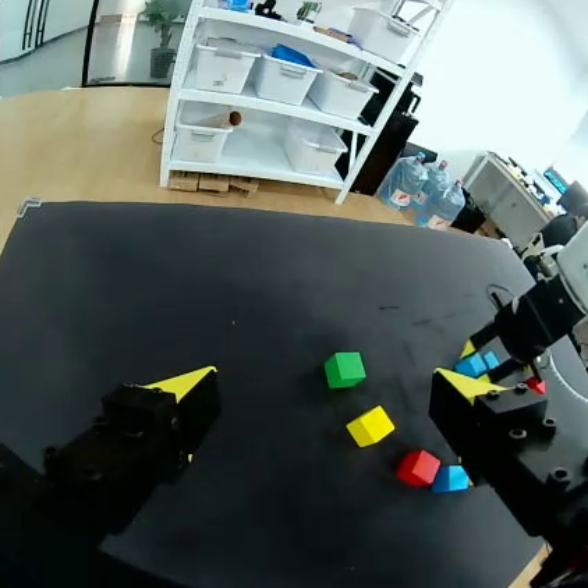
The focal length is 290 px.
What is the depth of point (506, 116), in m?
2.146
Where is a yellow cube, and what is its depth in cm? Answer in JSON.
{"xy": [371, 427], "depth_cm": 24.9}
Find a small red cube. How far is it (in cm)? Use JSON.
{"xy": [417, 471], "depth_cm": 22.9}
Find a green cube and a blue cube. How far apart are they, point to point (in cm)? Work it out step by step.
Green cube: at (343, 367), depth ≈ 28.6 cm
Blue cube: at (452, 478), depth ≈ 23.1 cm
Offset in the image plane ≈ 17.2 cm
Depth offset = 28.6 - 23.1 = 5.5 cm
Total distance = √(offset in the image plane² + depth offset²) = √(17.2² + 5.5²) = 18.1 cm
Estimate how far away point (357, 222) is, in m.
0.518
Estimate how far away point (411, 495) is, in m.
0.233
